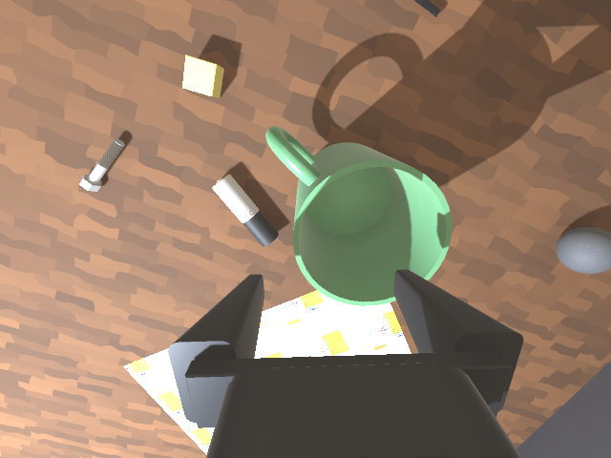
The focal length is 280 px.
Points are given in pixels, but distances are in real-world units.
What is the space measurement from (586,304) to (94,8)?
0.496 meters

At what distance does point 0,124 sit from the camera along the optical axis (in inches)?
8.58

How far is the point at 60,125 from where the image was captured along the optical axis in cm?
21.8

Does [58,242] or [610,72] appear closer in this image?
[610,72]

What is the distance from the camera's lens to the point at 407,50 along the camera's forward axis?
0.201m

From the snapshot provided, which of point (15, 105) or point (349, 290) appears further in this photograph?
point (15, 105)

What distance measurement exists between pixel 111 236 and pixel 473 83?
326mm

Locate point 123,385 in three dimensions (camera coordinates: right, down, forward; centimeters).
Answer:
(-21.0, 18.0, 32.2)

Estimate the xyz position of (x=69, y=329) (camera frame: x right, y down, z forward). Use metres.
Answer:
(-0.247, 0.105, 0.292)

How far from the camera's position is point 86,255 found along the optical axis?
0.260 meters

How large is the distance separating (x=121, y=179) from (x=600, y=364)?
0.530 metres

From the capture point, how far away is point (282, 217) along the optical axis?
0.248 meters

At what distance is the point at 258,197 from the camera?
0.241 m

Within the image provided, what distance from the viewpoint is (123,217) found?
0.247m

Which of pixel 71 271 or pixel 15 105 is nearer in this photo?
pixel 15 105

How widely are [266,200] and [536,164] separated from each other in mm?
227

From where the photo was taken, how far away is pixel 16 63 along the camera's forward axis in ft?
0.665
